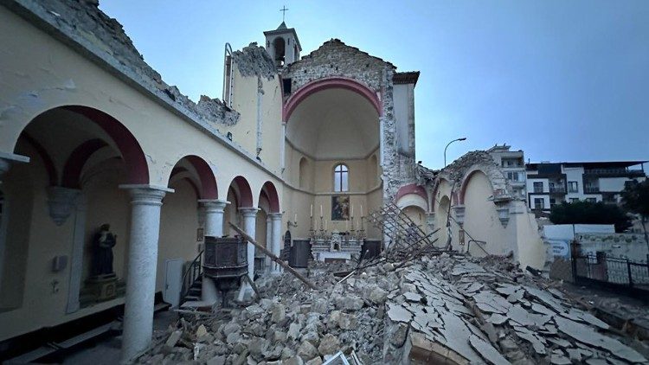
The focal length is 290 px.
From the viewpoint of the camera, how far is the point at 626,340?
436 centimetres

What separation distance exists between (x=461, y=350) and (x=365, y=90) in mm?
14781

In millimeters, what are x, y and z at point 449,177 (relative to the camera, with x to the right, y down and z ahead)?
(4981, -190, 11641)

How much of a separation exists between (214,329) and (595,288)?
1257 centimetres

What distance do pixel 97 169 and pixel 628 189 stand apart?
99.0 ft

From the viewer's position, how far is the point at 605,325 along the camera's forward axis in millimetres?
4352

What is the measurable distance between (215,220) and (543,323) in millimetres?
6796

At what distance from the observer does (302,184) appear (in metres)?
18.6

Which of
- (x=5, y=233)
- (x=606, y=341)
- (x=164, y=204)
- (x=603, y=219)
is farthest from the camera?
(x=603, y=219)

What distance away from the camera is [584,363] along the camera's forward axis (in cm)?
358

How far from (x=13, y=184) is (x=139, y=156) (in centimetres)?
238

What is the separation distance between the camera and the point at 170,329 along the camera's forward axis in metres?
5.56

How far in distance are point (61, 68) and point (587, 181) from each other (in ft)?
157

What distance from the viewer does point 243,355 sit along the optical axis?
4375mm

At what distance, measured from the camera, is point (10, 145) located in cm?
288

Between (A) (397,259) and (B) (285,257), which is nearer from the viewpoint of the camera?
(A) (397,259)

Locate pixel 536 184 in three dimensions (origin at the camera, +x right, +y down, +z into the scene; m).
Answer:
(26.44, 0.27, 36.38)

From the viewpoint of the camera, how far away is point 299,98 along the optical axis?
651 inches

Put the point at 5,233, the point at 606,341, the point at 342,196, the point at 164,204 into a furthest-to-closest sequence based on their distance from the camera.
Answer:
the point at 342,196
the point at 164,204
the point at 5,233
the point at 606,341

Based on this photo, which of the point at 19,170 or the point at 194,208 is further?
the point at 194,208

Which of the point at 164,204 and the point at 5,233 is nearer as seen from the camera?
the point at 5,233

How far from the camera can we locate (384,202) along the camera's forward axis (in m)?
15.1

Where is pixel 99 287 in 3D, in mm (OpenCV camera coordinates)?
(-4987, 2326, 6465)
